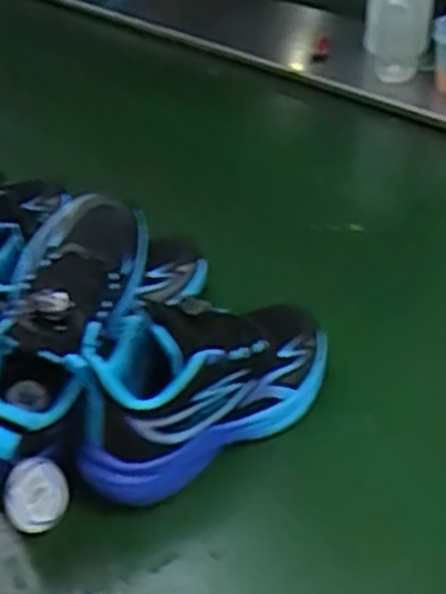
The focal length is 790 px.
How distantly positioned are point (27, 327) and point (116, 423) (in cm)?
8.8

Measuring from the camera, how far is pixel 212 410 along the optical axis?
559 mm

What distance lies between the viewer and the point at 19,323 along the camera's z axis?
20.59 inches

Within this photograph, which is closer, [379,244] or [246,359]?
[246,359]

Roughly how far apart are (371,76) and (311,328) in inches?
24.39

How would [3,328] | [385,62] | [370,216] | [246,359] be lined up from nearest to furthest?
[3,328] < [246,359] < [385,62] < [370,216]

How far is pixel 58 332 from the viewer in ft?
1.713

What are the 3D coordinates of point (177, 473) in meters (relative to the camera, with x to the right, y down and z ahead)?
(-0.032, 0.126, 0.562)

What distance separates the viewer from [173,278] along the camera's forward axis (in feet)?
2.355

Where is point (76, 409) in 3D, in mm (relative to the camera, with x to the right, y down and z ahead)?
(-101, 77, 537)

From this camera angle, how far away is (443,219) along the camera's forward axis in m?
1.121

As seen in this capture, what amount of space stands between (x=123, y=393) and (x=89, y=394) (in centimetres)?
2.4

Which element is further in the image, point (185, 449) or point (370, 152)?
point (370, 152)

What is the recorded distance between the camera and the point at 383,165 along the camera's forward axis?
1.174m

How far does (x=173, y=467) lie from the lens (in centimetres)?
55.8

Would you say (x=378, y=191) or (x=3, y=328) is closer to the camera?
(x=3, y=328)

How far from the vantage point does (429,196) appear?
114.4cm

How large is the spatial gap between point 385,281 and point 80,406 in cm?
74.0

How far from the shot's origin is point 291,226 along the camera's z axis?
2145 millimetres

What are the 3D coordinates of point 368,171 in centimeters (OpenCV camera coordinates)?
(21.9, -18.9, 121.3)

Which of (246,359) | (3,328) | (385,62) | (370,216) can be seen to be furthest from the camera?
(370,216)

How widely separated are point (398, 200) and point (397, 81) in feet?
0.557

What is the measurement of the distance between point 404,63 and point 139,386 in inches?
29.45
